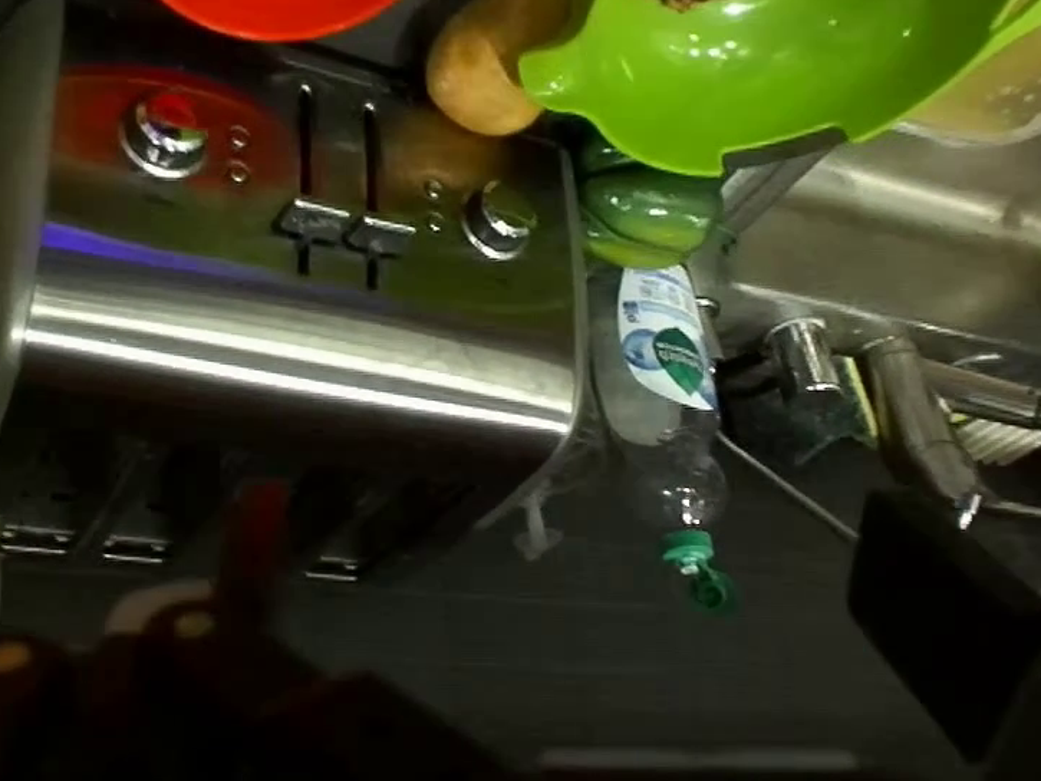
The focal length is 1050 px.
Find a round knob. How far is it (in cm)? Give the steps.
Location: (498, 213)
Opposite edges: (466, 202), (527, 239)
Size in the image = sqrt((527 - 466)^2 + (239 - 202)^2) = 71 px
Real size ≈ 3.4 cm
Depth = focal length * real size / size in the image = 1050 * 3.4 / 71 = 50.3 cm
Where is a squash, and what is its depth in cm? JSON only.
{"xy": [511, 19], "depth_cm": 47.6}
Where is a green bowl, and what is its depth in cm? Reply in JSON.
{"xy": [791, 62], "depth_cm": 50.4}
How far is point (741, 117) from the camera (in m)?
0.512
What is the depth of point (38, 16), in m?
0.452
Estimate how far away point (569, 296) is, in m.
0.518
